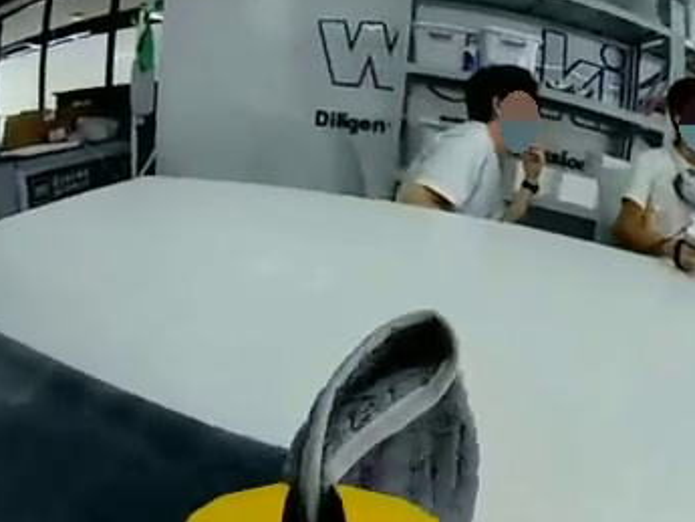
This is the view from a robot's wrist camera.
[request] Depth-wise, pixel x=172, y=127 or pixel x=27, y=283: which comes first? Return JSON.
[reply] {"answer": "pixel x=27, y=283"}
[request] Compare the depth of pixel x=424, y=238 and pixel x=7, y=504. Which is farther? Return JSON.
[reply] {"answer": "pixel x=424, y=238"}
[request] how far past pixel x=409, y=514 is pixel x=81, y=458, depth-wise
I need it in cm. Return JSON.
[reply] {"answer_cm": 12.4}
[request] Find the distance between pixel x=45, y=117 and the camera. I need it in cm. Return JSON.
[reply] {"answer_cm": 231.5}
[request] Pixel x=424, y=238 to pixel x=172, y=127, how far? I need it in cm. Return JSON.
[reply] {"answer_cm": 235.7}
[request] Kindly provide the distance between pixel x=45, y=117 and pixel x=409, y=514. I need it in cm. Return JSON.
[reply] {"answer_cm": 326.1}
